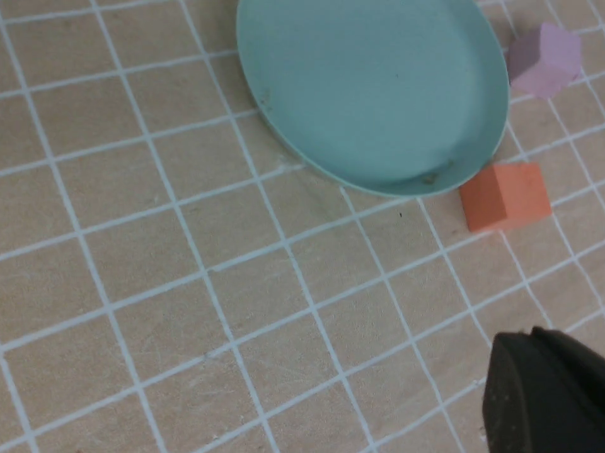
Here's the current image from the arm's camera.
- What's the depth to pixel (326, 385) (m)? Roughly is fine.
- 0.29 m
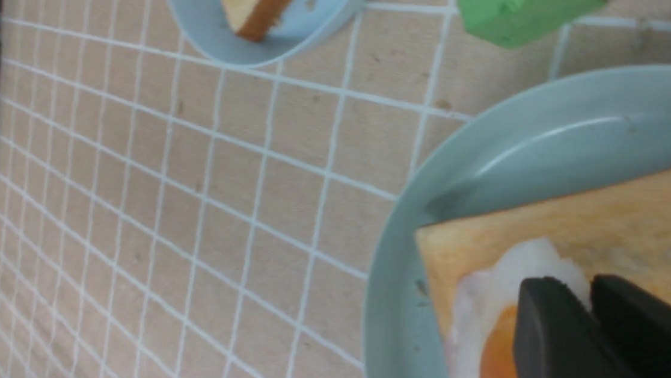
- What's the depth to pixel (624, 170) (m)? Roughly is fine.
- 0.17 m
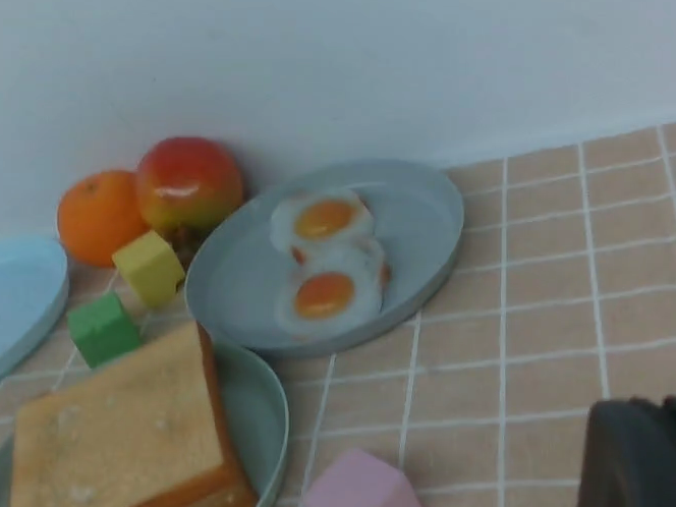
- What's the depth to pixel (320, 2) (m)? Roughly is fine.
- 0.59 m
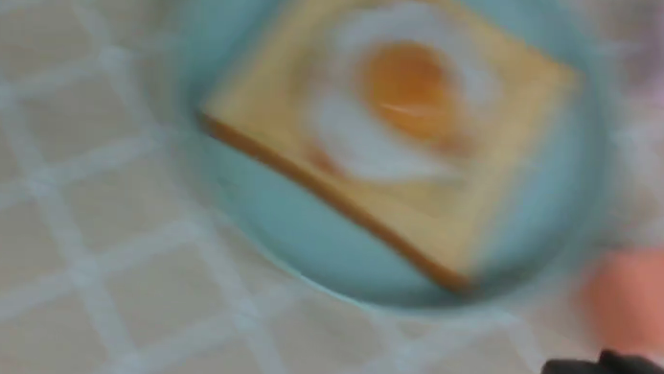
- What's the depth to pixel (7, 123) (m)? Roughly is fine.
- 0.34 m
